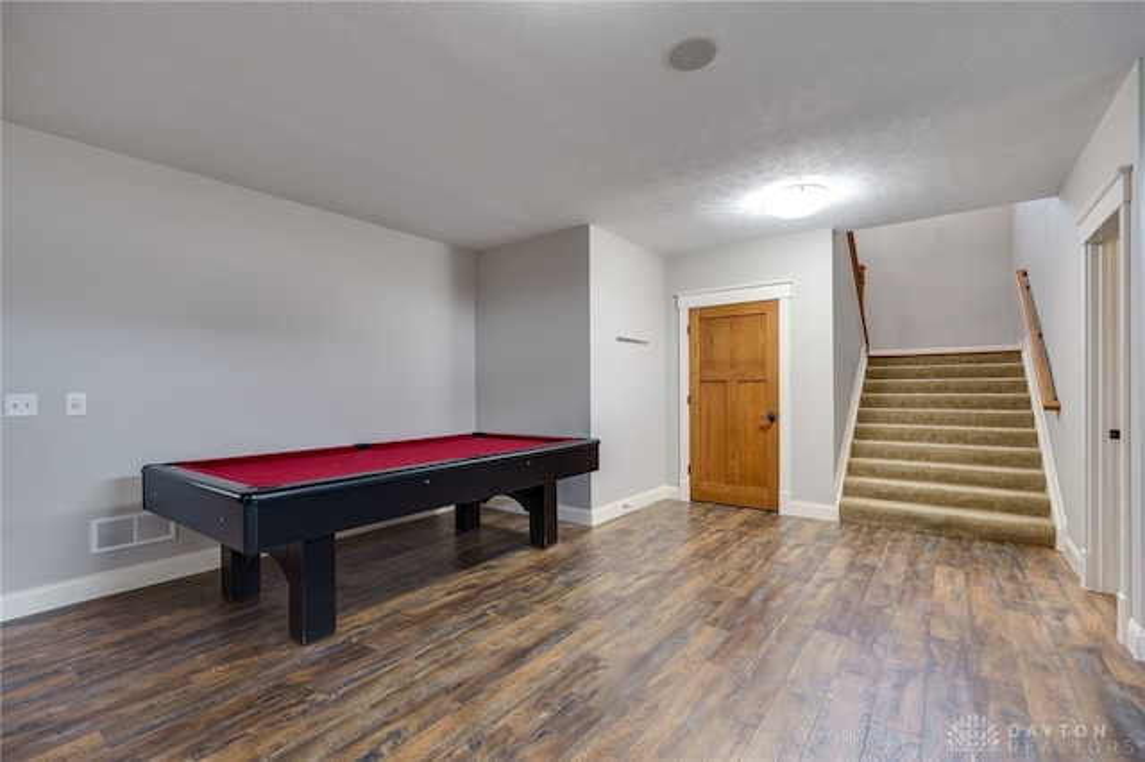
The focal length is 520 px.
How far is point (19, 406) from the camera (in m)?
2.664
